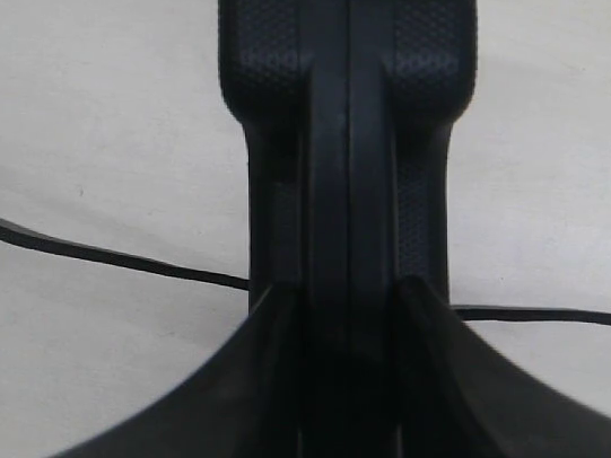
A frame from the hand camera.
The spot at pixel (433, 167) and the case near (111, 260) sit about 24 centimeters from each other.
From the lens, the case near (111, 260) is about 33 centimeters away.
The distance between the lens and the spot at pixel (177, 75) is 32 centimeters.
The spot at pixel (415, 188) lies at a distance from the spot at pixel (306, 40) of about 4 centimeters.
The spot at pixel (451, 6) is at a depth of 11 centimeters.
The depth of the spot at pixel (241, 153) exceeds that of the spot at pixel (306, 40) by 21 centimeters.
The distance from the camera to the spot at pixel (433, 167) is 13 centimeters.
